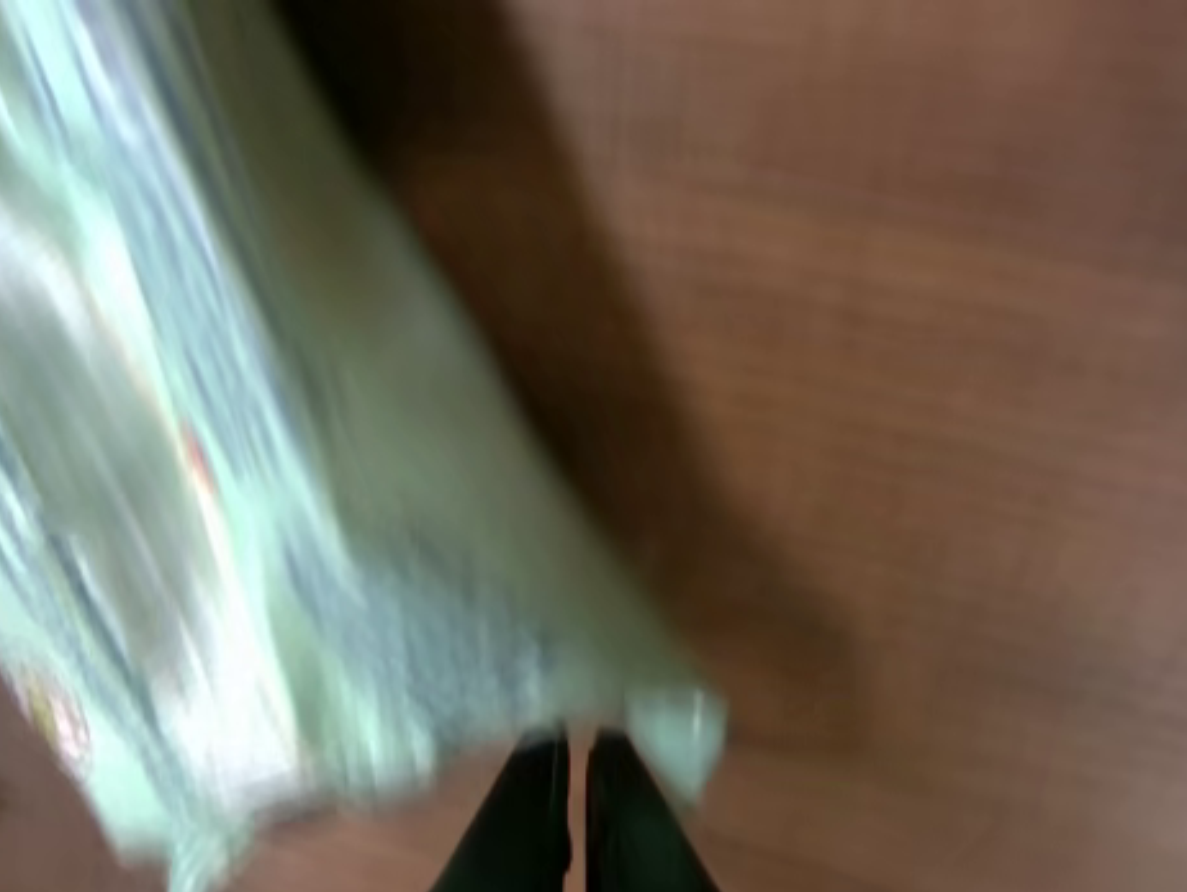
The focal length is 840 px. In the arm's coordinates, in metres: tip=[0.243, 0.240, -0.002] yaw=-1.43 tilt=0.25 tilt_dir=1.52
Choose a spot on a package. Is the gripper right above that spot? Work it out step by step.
Package: at (111, 317)
Spot straight below the gripper: (596, 703)
Gap right in the image ≈ -0.037 m
Gap up in the image ≈ 0.052 m
Image right, in the arm's axes = (cos(yaw), sin(yaw)) = (cos(-1.43), sin(-1.43)) = (0.140, -0.990)
Image up, in the arm's axes = (-sin(yaw), cos(yaw)) = (0.990, 0.140)
Move = gap right × image right + gap up × image up = -0.037 × (0.140, -0.990) + 0.052 × (0.990, 0.140) = (0.046, 0.044) m
Goal = tip + move = (0.243, 0.240) + (0.046, 0.044) = (0.289, 0.284) m
Length of the move = √(0.046² + 0.044²) = 0.064 m
Lined up (within 0.02 m)? 0.064 ≥ 0.02, so no
